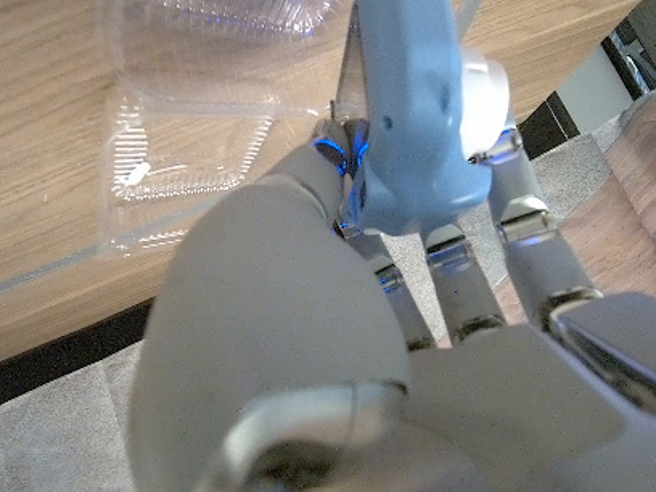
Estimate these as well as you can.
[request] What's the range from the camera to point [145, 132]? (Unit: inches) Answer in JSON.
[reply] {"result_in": 9.0}
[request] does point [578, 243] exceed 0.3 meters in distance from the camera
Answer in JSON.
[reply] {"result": true}
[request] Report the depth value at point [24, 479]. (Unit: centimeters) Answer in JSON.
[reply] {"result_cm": 48.1}
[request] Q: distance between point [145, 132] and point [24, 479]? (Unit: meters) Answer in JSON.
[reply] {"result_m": 0.542}
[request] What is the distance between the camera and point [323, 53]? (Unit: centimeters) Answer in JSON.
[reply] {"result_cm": 23.5}
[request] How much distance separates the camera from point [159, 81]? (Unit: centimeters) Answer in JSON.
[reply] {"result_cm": 20.2}
